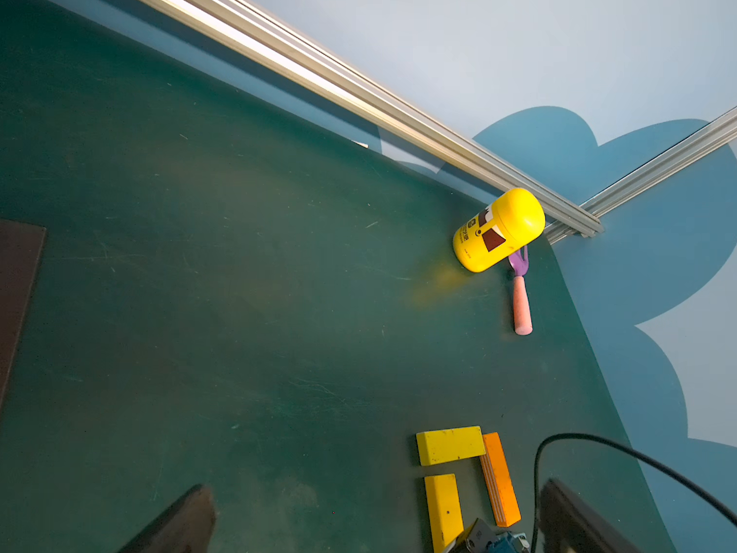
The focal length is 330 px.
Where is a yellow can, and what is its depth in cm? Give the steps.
Location: (507, 224)
Edges: (484, 209), (513, 252)
Span in pixels = sqrt((513 - 484)^2 + (252 - 209)^2) = 52 px
True span: about 6.5 cm
Depth = focal length * true span / span in pixels = 330 * 6.5 / 52 = 41.2 cm
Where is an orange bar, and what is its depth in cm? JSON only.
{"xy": [504, 501], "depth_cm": 34.5}
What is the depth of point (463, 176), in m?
0.536
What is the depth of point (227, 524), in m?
0.210
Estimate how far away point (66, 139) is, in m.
0.238
